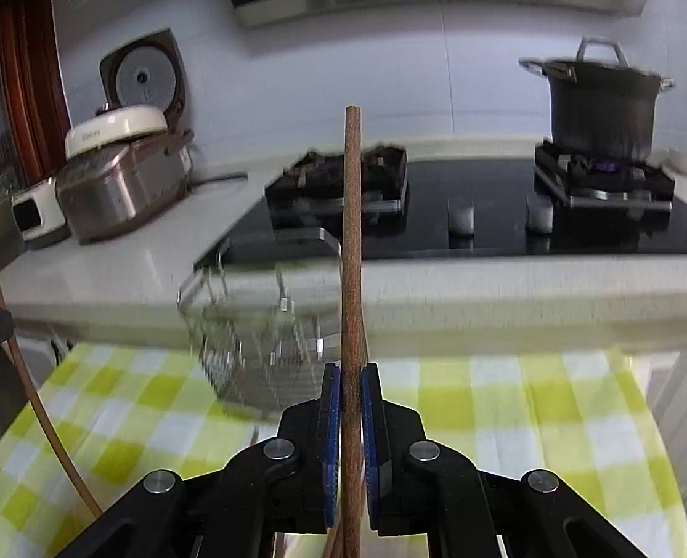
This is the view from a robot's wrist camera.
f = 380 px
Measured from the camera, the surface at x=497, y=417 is 0.333 meters away.
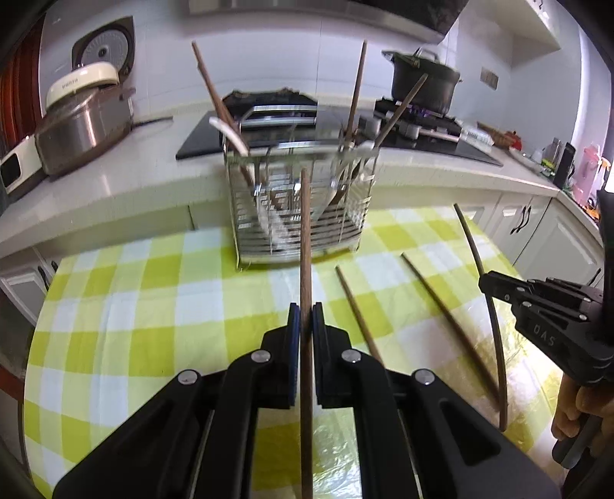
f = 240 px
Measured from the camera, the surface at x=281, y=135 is 0.378 meters away.
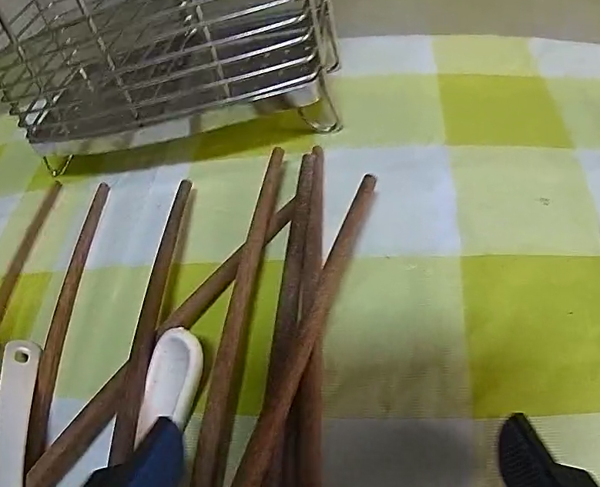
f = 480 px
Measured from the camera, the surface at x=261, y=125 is 0.224 meters away.
